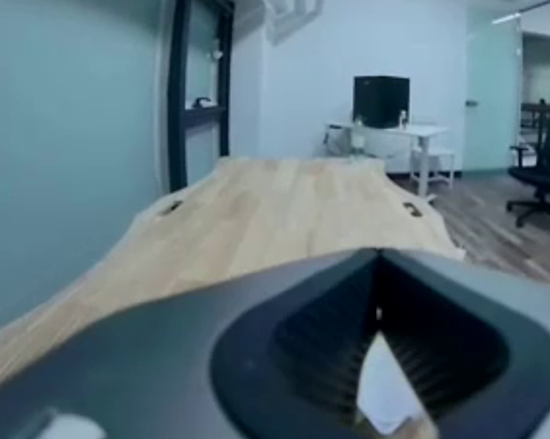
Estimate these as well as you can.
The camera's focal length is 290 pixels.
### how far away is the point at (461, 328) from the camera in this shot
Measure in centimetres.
About 7.1 cm

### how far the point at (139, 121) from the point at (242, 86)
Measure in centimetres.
About 120.9 cm

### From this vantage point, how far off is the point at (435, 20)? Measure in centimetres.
About 266.9 cm

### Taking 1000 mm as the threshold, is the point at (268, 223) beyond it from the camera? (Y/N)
N

